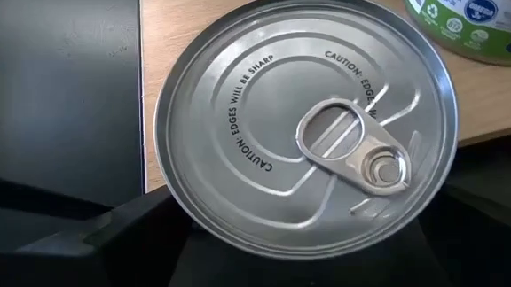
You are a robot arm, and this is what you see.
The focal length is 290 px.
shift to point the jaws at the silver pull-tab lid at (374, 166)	2 cm to the right, 1 cm up.
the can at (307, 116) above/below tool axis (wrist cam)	3 cm up.
